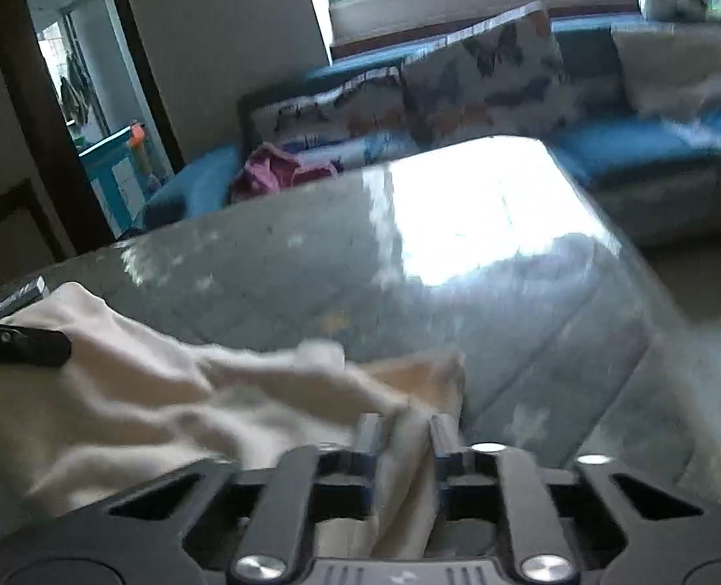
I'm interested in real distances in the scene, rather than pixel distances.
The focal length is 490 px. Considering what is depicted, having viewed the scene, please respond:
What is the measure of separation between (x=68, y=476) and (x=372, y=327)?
0.719 feet

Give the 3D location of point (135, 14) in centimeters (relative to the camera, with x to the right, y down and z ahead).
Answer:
(-101.6, -122.6, 174.1)

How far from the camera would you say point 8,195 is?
2.039m

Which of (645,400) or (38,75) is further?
(38,75)

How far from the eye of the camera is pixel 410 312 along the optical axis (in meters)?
0.331

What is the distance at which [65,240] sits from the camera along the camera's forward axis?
2.308 metres

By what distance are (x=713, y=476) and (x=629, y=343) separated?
0.323 feet

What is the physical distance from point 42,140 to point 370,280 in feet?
8.306

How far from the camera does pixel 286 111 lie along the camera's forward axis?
5.851 ft

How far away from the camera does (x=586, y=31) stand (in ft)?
5.230

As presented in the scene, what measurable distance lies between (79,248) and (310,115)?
1555 millimetres

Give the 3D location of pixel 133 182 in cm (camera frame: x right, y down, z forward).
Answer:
(-170.1, -81.9, 330.4)

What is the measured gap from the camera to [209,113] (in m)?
1.993

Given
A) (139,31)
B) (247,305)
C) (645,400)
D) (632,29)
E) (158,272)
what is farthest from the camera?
(139,31)

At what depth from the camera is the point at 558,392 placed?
0.760ft

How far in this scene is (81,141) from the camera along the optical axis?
119.72 inches

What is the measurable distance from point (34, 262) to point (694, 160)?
10.129 feet

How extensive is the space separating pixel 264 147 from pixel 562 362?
1.587 meters

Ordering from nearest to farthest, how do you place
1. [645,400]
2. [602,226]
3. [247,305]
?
[645,400], [602,226], [247,305]

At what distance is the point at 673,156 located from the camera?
1191 millimetres

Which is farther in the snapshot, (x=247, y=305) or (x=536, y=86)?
(x=536, y=86)

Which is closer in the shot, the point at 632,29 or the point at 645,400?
the point at 645,400

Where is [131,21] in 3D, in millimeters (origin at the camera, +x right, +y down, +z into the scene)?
(-1041, -1201, 1756)
